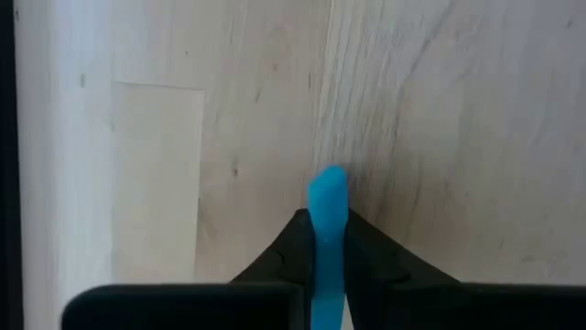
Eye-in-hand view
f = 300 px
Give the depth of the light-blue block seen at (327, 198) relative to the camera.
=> 8.5 centimeters
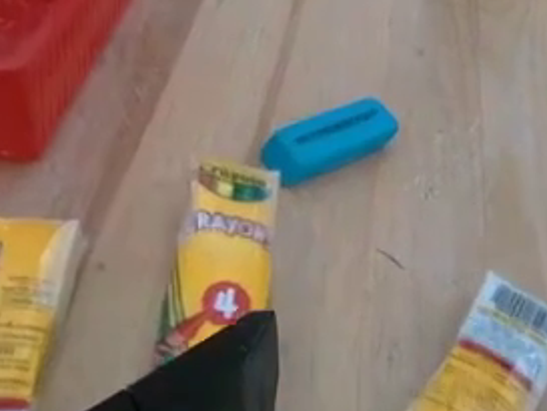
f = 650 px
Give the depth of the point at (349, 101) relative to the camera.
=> 29.4 centimeters
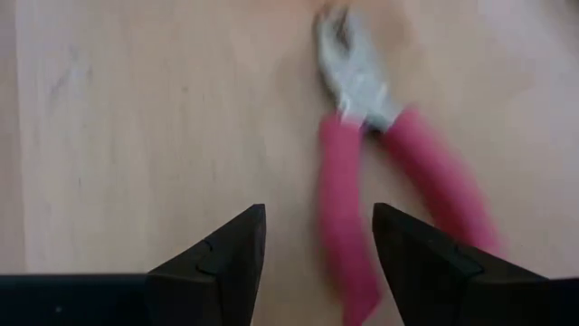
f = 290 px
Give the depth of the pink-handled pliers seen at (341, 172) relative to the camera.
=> 11.6 centimeters
